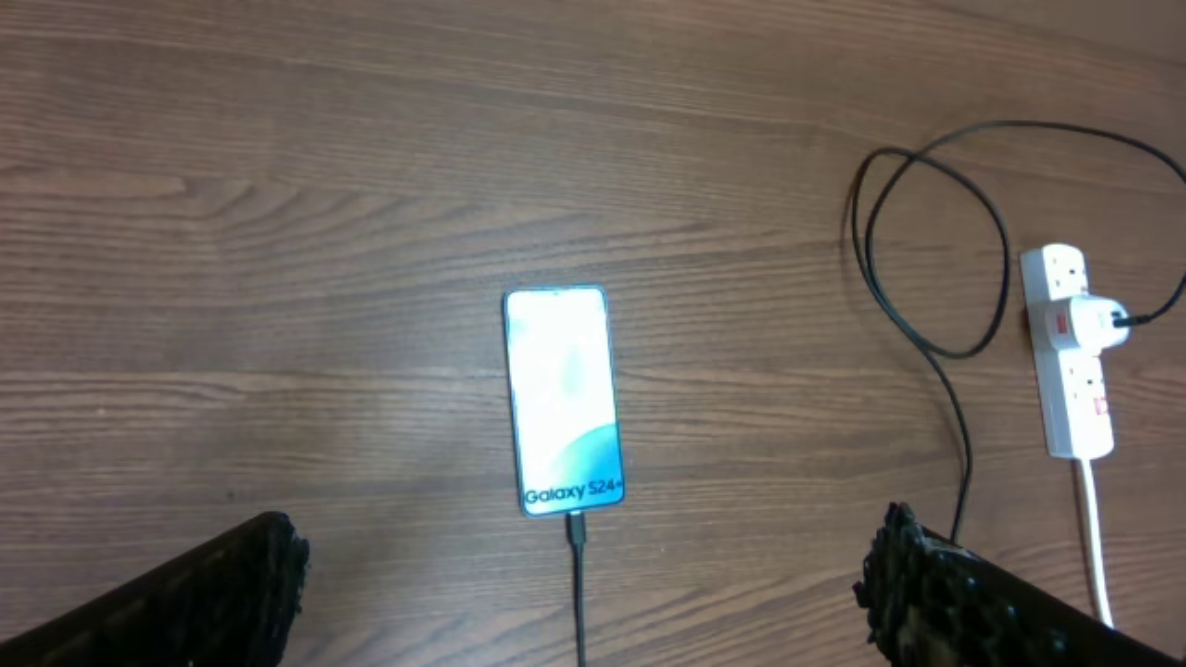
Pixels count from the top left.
[request] Am I right that the phone at x=558, y=315 is wider than 6 inches? True or false?
[reply] false
[request] In terms of distance to the camera, which is greater: the phone at x=558, y=315 or the socket at x=1072, y=332?
[reply] the socket
[request] Work out how long the phone at x=558, y=315 is. (in inches)
[reply] 6.2 inches
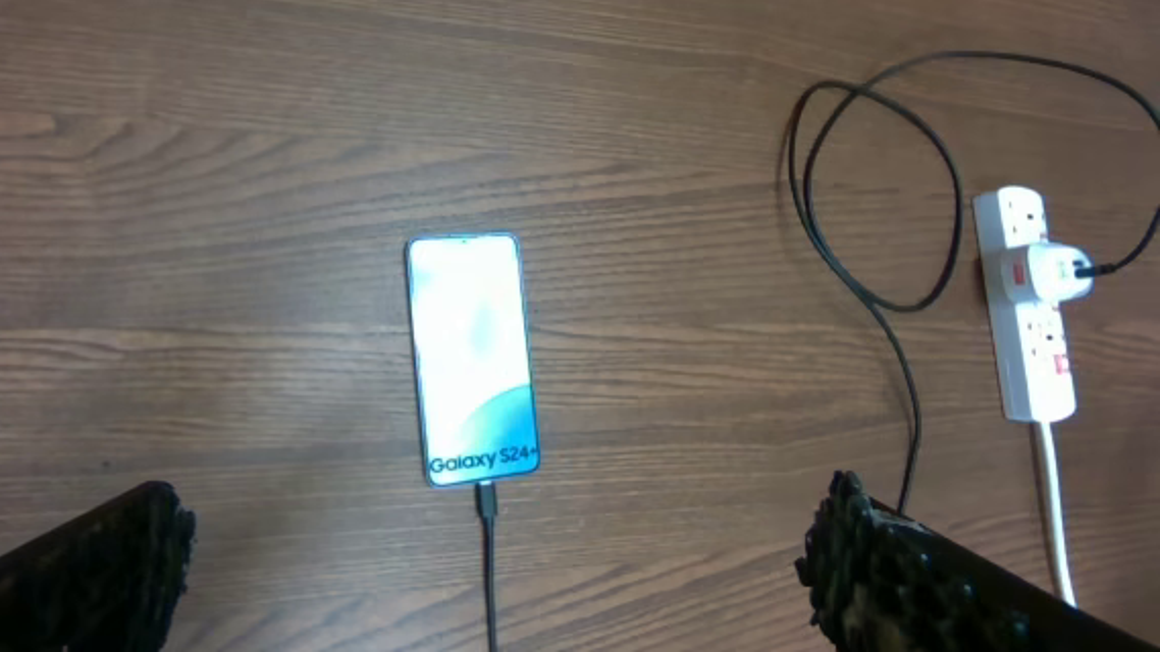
[request] In terms of distance to the camera, which is greater: the phone at x=463, y=265 or the socket at x=1030, y=347?
[reply] the socket
